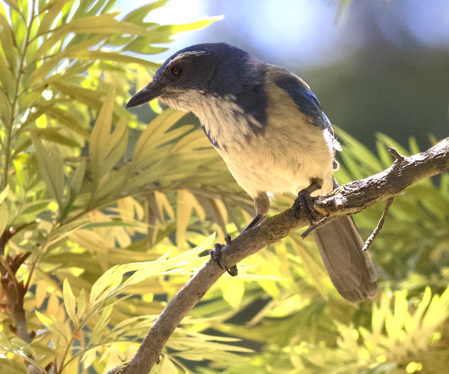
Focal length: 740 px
(1) need width of the bird seen at (x=266, y=141)
A) 8.3 centimeters
B) 5.5 centimeters
Solution: A) 8.3 centimeters
(2) How far into the scene is the bird seen at (x=266, y=141), counting from the camera?
A) 53.6 centimeters
B) 28.6 centimeters
Solution: A) 53.6 centimeters
